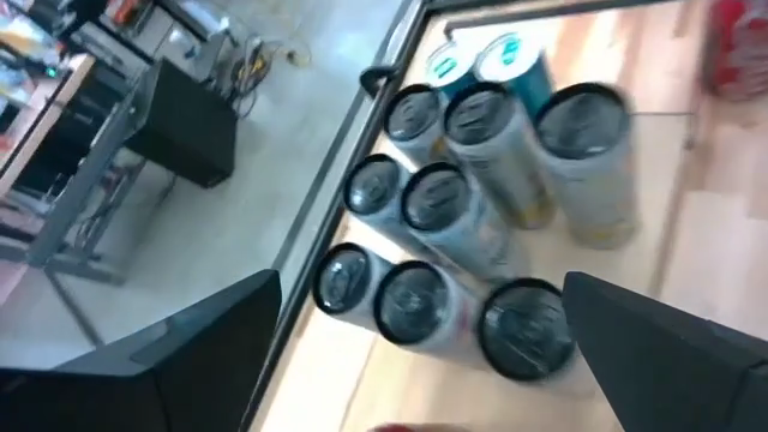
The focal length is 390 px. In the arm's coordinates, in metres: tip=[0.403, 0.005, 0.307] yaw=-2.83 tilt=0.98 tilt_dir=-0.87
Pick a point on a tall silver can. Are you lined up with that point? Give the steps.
Tall silver can: at (451, 216)
Spot straight below the gripper: (520, 357)
Gap right in the image ≈ -0.029 m
Gap up in the image ≈ 0.090 m
Image right, in the arm's axes = (cos(yaw), sin(yaw)) = (cos(-2.83), sin(-2.83)) = (-0.952, -0.307)
Image up, in the arm's axes = (-sin(yaw), cos(yaw)) = (0.307, -0.952)
Move = gap right * image right + gap up * image up = -0.029 * (-0.952, -0.307) + 0.090 * (0.307, -0.952) = (0.055, -0.077) m
Target = tip + move = (0.403, 0.005) + (0.055, -0.077) = (0.458, -0.072) m
Length of the move = sqrt(0.055^2 + (-0.077)^2) = 0.095 m
Lined up (within 0.02 m)? 0.095 >= 0.02, so no
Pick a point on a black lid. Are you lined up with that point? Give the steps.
Black lid: at (526, 341)
Spot straight below the gripper: (520, 357)
Gap right in the image ≈ 0.003 m
Gap up in the image ≈ 0.007 m
Image right, in the arm's axes = (cos(yaw), sin(yaw)) = (cos(-2.83), sin(-2.83)) = (-0.952, -0.307)
Image up, in the arm's axes = (-sin(yaw), cos(yaw)) = (0.307, -0.952)
Move = gap right * image right + gap up * image up = 0.003 * (-0.952, -0.307) + 0.007 * (0.307, -0.952) = (-0.001, -0.008) m
Target = tip + move = (0.403, 0.005) + (-0.001, -0.008) = (0.402, -0.003) m
Length of the move = sqrt((-0.001)^2 + (-0.008)^2) = 0.008 m
Lined up (within 0.02 m)? 0.008 < 0.02, so yes
